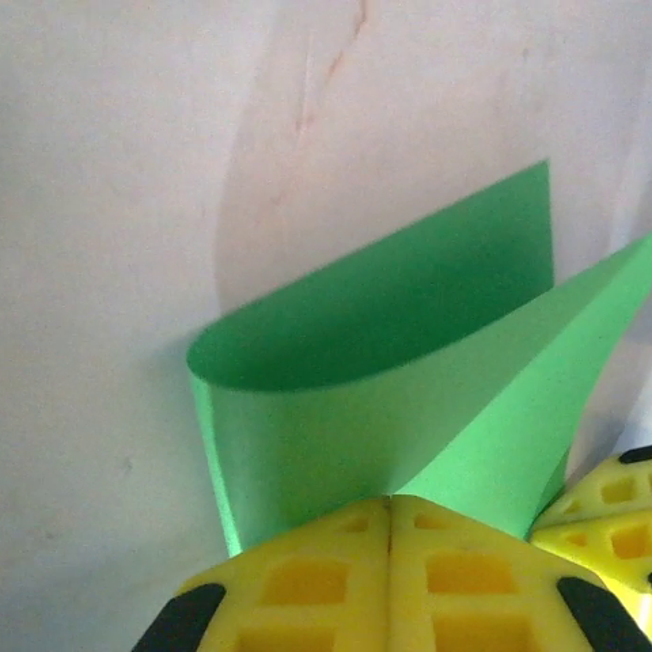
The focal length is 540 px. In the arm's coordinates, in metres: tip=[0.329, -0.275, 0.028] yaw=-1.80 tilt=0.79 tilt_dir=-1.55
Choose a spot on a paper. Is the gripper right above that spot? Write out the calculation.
Paper: at (395, 394)
Spot straight below the gripper: (350, 498)
Error right in the picture ≈ 0.010 m
Error up in the picture ≈ 0.019 m
Picture right, in the arm's axes = (cos(yaw), sin(yaw)) = (cos(-1.80), sin(-1.80)) = (-0.227, -0.974)
Picture up, in the arm's axes = (-sin(yaw), cos(yaw)) = (0.974, -0.227)
Move = error right * picture right + error up * picture up = 0.010 * (-0.227, -0.974) + 0.019 * (0.974, -0.227) = (0.016, -0.014) m
Goal = tip + move = (0.329, -0.275) + (0.016, -0.014) = (0.345, -0.289) m
Distance to move = sqrt(0.016^2 + (-0.014)^2) = 0.021 m
Lined up (within 0.02 m)? 0.021 >= 0.02, so no
